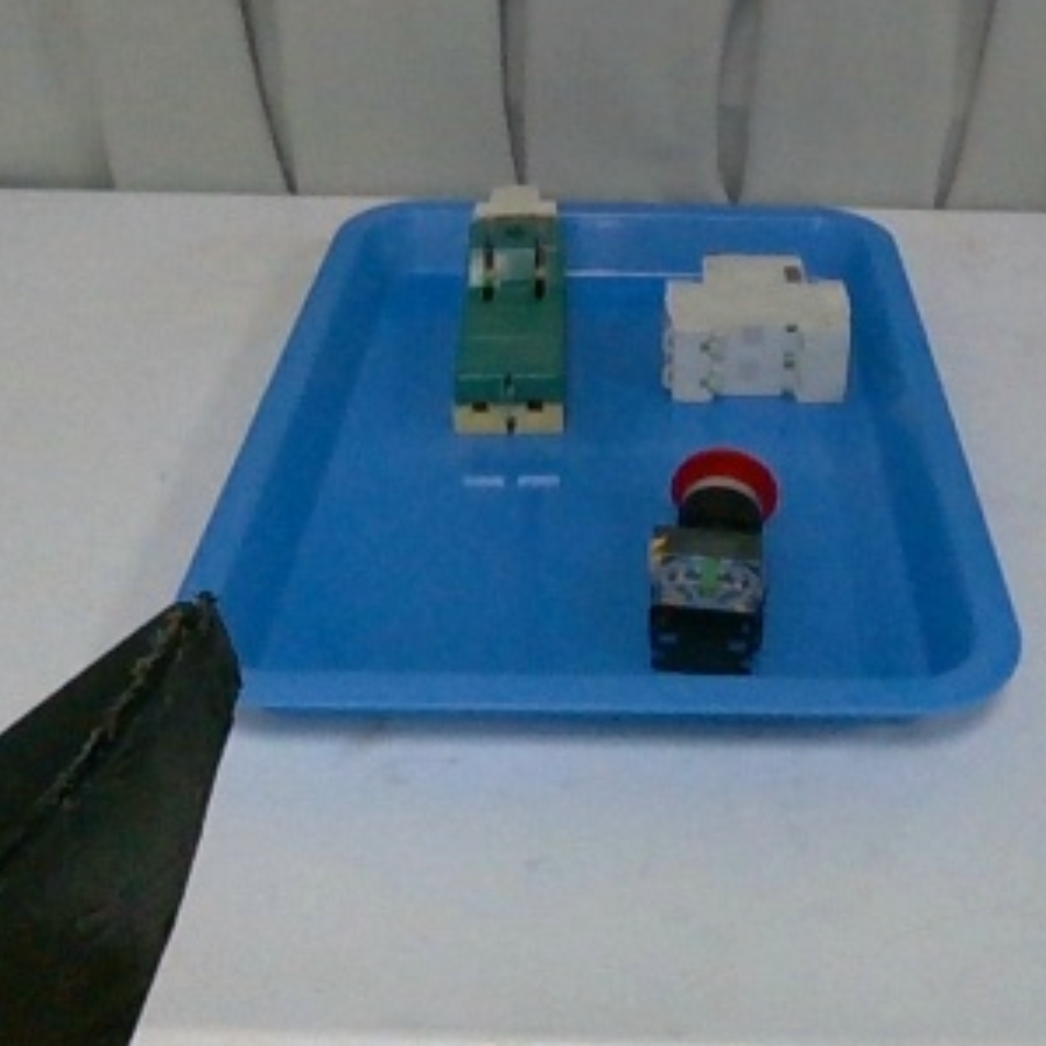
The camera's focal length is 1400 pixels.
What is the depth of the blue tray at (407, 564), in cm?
50.1
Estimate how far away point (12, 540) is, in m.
0.507
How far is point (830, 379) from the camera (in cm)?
58.2
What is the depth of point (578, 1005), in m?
0.354
